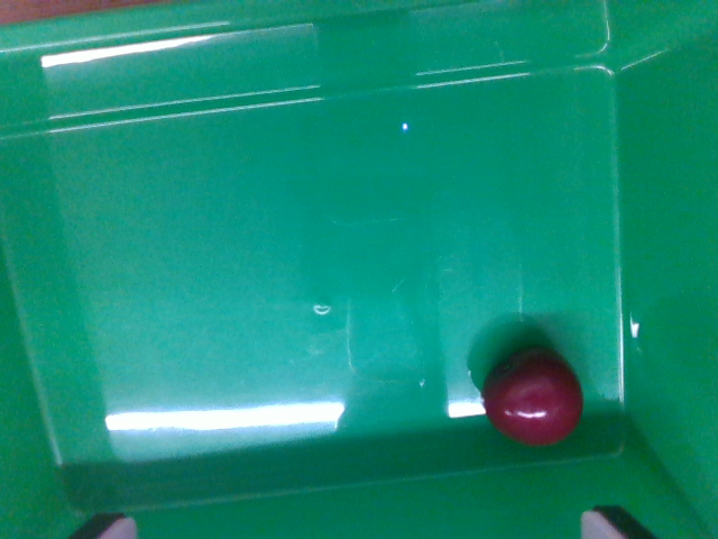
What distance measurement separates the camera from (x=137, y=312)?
392 millimetres

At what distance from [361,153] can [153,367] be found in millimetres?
173

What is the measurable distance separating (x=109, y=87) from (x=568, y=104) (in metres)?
0.242

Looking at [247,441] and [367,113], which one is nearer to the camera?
[367,113]

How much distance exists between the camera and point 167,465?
0.413 metres

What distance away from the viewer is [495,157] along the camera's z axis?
1.237ft

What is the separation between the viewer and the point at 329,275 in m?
0.390

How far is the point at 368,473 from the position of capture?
418mm

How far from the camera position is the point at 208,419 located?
1.339ft

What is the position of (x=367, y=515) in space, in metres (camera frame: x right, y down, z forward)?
(0.002, 0.137, 0.395)

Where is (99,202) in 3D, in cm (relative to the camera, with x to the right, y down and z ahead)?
(-14.4, -4.1, 37.7)

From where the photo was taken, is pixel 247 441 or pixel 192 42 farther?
pixel 247 441

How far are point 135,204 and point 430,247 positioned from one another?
16.5 cm

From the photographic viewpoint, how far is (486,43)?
0.356 meters

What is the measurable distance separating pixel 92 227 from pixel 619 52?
295mm

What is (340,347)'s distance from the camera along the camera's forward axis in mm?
400

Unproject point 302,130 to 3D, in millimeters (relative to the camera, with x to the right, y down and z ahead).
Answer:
(-33, -79, 371)

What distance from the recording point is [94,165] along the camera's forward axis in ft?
1.220

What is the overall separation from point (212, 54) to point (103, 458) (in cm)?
24.2

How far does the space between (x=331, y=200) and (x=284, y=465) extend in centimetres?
16.3
